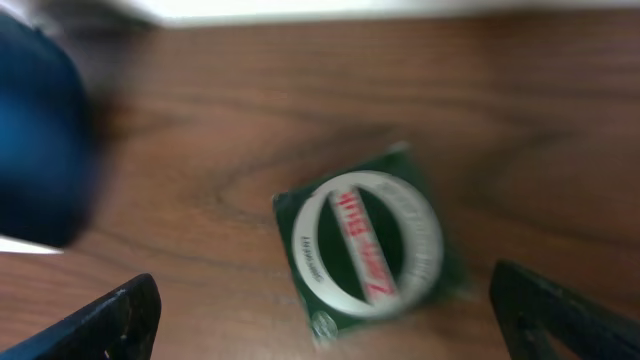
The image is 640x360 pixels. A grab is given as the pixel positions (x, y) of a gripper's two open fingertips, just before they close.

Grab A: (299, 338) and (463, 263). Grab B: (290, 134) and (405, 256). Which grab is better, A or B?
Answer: A

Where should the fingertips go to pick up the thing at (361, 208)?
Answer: [[276, 269], [450, 212]]

